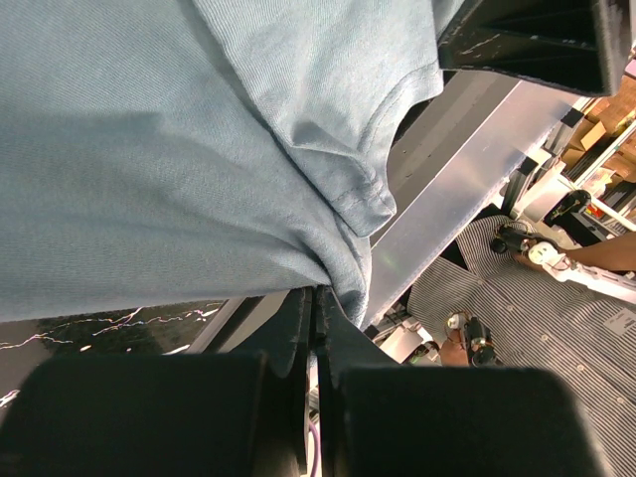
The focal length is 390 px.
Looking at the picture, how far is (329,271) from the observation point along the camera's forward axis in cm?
13.9

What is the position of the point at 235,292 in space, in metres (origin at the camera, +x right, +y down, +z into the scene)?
(-0.030, 0.018, 0.139)

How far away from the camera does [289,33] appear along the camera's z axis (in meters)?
0.120

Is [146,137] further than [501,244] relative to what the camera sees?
No

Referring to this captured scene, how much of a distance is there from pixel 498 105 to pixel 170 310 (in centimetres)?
33.2

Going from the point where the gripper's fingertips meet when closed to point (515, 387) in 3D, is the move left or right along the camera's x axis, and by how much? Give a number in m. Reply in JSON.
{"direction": "right", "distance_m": 0.018}

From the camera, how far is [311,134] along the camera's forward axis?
0.489ft

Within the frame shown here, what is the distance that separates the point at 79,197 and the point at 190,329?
14.9cm

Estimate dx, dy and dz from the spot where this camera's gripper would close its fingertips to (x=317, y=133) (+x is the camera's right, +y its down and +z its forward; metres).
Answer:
(0.001, -0.061, 0.001)

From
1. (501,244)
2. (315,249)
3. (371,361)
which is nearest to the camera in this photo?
(371,361)

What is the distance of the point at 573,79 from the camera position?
0.145 meters

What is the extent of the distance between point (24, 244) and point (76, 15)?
0.201 feet

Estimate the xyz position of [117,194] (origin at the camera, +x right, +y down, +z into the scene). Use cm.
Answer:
(-6.1, -1.4, 11.6)

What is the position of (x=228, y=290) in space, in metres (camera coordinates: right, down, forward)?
(-0.033, 0.017, 0.139)

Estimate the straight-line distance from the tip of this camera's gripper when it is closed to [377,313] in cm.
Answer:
58.6

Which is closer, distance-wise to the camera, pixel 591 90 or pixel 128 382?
pixel 128 382

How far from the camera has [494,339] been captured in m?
0.893

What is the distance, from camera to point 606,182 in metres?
3.281

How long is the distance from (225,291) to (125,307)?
1.31 inches

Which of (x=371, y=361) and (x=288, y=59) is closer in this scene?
(x=371, y=361)

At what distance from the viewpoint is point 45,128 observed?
0.330ft

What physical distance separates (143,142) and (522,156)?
2.264 feet

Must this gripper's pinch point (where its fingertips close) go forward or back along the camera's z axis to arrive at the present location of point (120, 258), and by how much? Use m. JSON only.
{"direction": "back", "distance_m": 0.031}

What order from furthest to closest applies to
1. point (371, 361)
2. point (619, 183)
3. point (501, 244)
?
1. point (619, 183)
2. point (501, 244)
3. point (371, 361)

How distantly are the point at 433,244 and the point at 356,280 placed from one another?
537 mm

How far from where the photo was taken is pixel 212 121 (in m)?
0.127

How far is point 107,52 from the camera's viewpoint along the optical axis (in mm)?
99
